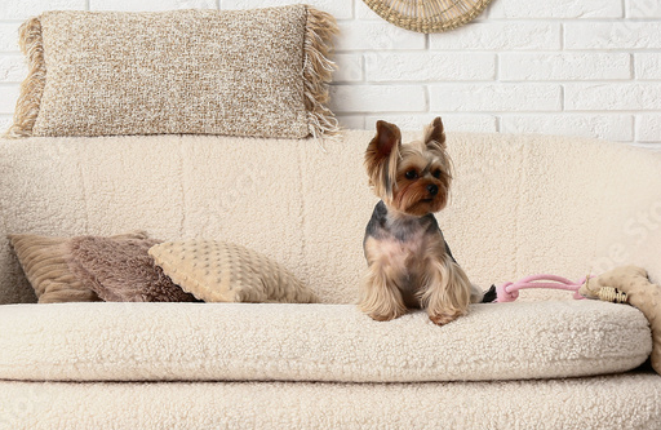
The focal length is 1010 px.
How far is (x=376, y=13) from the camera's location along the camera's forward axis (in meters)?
2.62

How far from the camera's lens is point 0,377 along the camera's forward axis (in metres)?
1.78

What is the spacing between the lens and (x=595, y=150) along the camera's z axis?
2376 millimetres

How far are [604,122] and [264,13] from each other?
36.0 inches

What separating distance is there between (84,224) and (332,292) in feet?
1.97

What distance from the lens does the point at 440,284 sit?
1.77 meters

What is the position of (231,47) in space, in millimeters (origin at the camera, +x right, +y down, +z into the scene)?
(-242, -411, 2476)

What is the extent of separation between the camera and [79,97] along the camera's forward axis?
2.44m

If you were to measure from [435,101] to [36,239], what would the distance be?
3.52ft

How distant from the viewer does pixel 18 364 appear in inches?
68.9

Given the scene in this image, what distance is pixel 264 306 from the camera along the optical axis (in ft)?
5.94

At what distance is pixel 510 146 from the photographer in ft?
7.93

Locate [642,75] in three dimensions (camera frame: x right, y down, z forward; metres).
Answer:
(0.80, -0.36, 2.62)

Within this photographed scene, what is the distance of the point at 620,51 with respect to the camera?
103 inches

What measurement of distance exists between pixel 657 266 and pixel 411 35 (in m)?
0.96

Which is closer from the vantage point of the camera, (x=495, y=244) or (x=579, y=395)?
(x=579, y=395)

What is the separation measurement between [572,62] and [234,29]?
87 cm

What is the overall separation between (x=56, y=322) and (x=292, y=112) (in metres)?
0.94

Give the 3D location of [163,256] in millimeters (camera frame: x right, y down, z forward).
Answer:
(-345, 85, 2080)

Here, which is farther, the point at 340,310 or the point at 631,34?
the point at 631,34

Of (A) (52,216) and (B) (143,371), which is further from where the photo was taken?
(A) (52,216)
